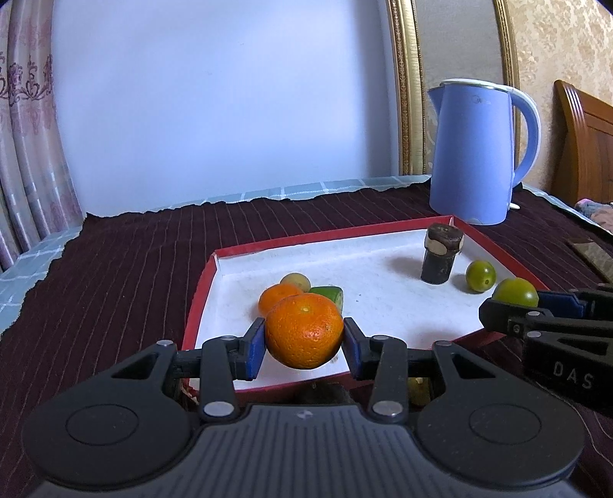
Input: How far away does the spot at (328, 149) sit from the point where this was shot? Use mm. Digits only.
Output: 831
Input: Depth of the spot at (258, 52) from the viewer? Use mm. Digits only.
Output: 691
Input: Of the spot at (401, 332) and the spot at (299, 259), which one is farther from the camera?
Output: spot at (299, 259)
